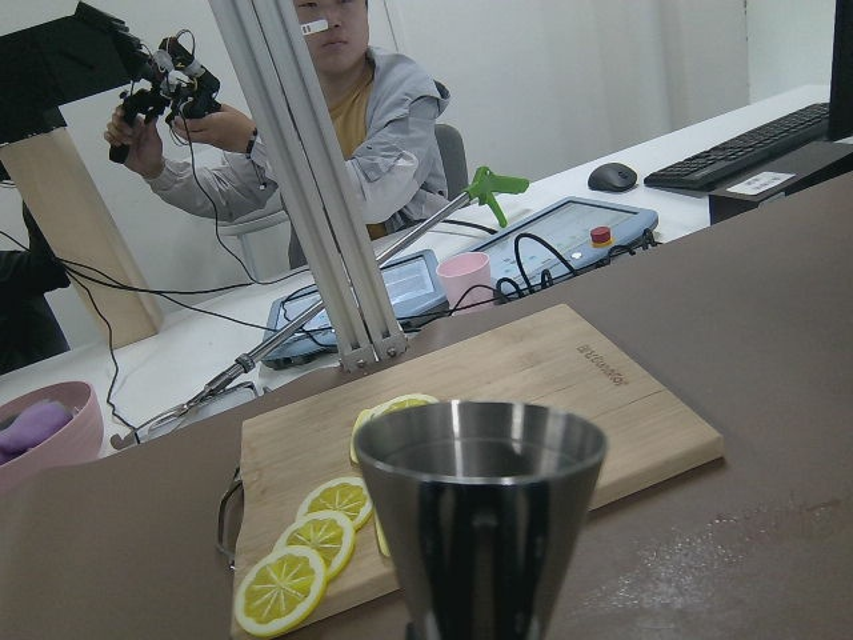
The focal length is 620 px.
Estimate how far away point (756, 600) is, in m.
0.32
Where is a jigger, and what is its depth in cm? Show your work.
Position in the image: (481, 487)
Endpoints: (380, 520), (583, 520)
Size in pixels = 583 − 380 = 203 px
Physical size ≈ 3.7 cm
Distance = focal length × physical size ÷ size in pixels = 620 × 3.7 ÷ 203 = 11.3 cm
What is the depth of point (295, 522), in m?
0.42
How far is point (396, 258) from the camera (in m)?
1.04
